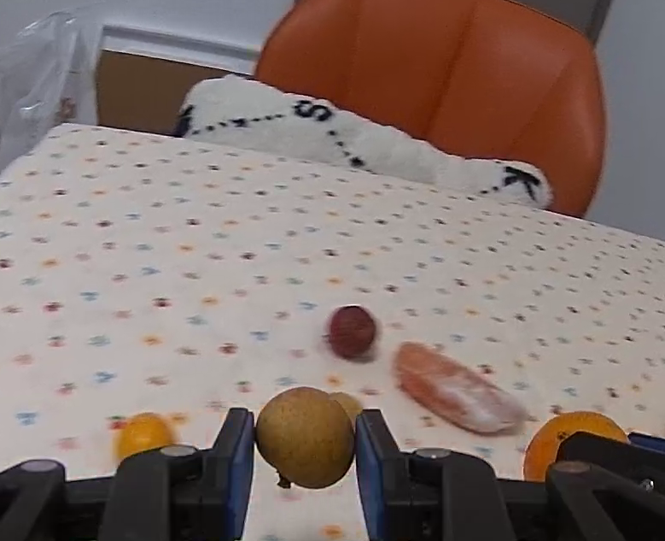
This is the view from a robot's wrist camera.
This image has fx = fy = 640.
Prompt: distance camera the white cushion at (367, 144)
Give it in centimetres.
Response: approx. 77.6 centimetres

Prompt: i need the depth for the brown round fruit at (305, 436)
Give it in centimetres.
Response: approx. 14.3 centimetres

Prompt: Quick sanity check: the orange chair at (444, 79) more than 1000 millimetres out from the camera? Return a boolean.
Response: false

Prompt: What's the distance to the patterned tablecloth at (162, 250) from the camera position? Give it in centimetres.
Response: approx. 35.7 centimetres

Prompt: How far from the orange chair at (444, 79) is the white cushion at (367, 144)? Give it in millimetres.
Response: approx. 177 millimetres

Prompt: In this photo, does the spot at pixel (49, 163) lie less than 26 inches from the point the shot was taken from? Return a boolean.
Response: true

